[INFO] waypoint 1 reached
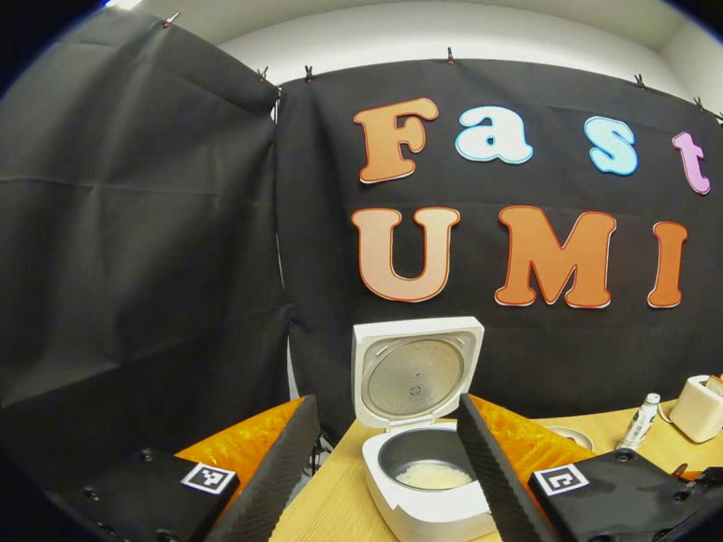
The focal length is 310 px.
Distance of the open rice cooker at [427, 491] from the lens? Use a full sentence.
The scene depth at the open rice cooker at [427, 491] is 30.8 centimetres.
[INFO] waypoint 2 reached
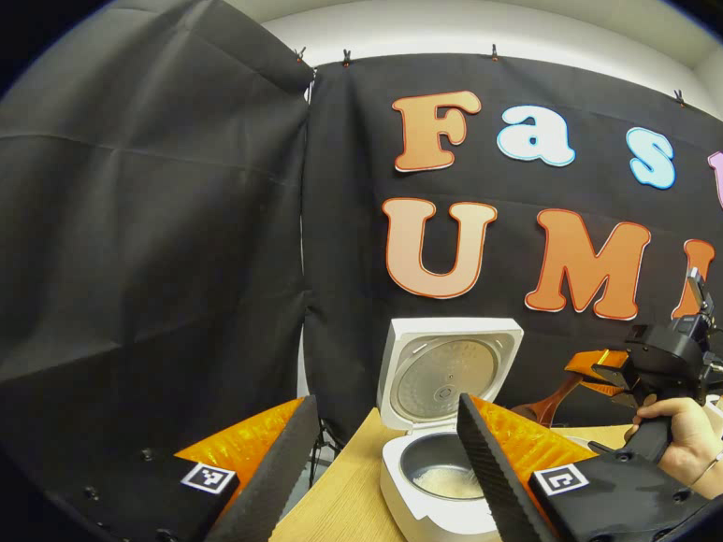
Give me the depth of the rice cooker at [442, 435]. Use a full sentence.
The camera sees the rice cooker at [442, 435] at a depth of 46.1 centimetres.
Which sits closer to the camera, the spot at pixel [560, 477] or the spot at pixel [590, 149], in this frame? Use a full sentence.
Comparing the spot at pixel [560, 477] and the spot at pixel [590, 149], the smaller distance from the camera belongs to the spot at pixel [560, 477].
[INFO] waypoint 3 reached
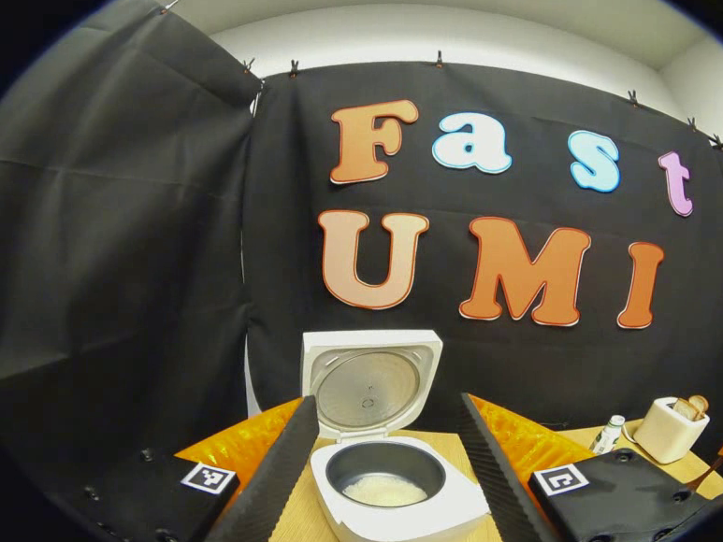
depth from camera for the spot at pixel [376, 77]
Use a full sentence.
The distance between the camera and the spot at pixel [376, 77] comes out to 85.2 centimetres.
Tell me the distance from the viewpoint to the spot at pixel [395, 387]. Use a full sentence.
As far as I can tell, the spot at pixel [395, 387] is 49.4 centimetres from the camera.
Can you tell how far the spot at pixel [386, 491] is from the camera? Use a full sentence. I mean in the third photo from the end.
The spot at pixel [386, 491] appears at a camera distance of 33.2 centimetres.
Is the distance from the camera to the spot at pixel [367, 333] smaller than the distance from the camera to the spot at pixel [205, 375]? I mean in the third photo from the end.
yep
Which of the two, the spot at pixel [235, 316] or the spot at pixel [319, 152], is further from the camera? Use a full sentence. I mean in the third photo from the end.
Between the spot at pixel [235, 316] and the spot at pixel [319, 152], the greater distance from the camera belongs to the spot at pixel [319, 152].
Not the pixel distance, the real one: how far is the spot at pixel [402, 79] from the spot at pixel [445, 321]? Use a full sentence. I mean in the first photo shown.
Taking depth into account, the spot at pixel [402, 79] and the spot at pixel [445, 321] are 94.3 centimetres apart.
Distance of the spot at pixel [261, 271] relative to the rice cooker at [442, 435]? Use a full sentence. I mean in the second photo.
The spot at pixel [261, 271] lies at a distance from the rice cooker at [442, 435] of about 65.3 centimetres.
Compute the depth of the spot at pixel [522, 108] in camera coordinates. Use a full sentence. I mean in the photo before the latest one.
The distance between the camera and the spot at pixel [522, 108] comes out to 70.4 centimetres.
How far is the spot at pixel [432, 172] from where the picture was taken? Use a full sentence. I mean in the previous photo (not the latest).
The spot at pixel [432, 172] lies at roughly 83.0 centimetres from the camera.
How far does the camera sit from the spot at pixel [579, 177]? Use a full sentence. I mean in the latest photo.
Measured from the camera, the spot at pixel [579, 177] is 69.3 centimetres away.
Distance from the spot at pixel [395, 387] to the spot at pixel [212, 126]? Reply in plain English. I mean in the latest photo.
Straight-line distance, the spot at pixel [212, 126] to the spot at pixel [395, 387]: 96.3 centimetres.
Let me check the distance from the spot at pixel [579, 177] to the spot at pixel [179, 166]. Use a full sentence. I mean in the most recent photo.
The actual distance between the spot at pixel [579, 177] and the spot at pixel [179, 166] is close to 115.7 centimetres.
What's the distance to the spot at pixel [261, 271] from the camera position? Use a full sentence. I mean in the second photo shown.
The camera is separated from the spot at pixel [261, 271] by 81.3 centimetres.
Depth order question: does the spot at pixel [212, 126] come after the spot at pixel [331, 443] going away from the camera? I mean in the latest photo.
yep
